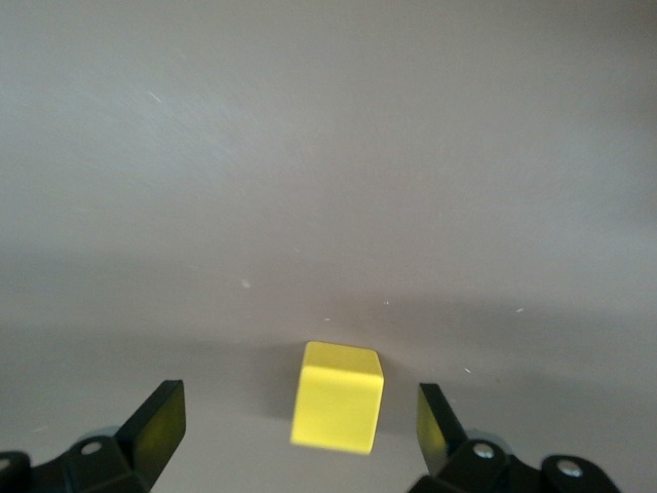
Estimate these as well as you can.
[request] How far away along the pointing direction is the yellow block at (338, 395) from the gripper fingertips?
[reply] 7.0 cm.
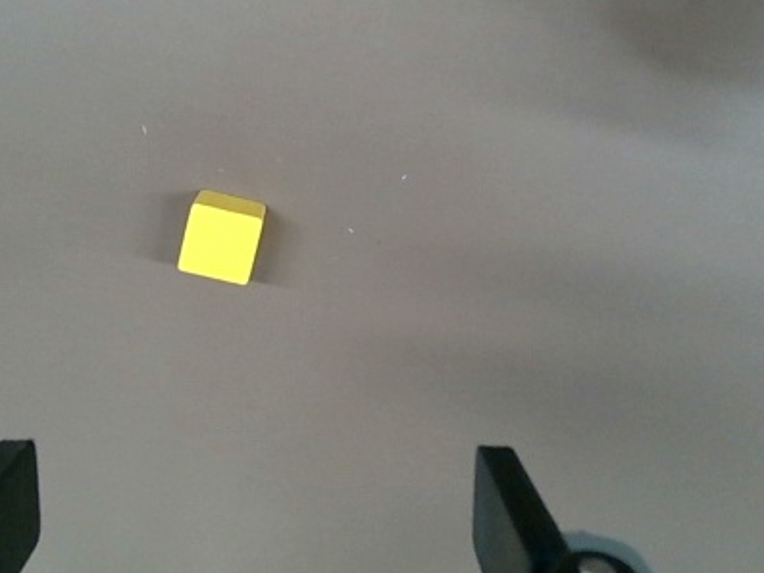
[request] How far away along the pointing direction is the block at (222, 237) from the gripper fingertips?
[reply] 34.6 cm.
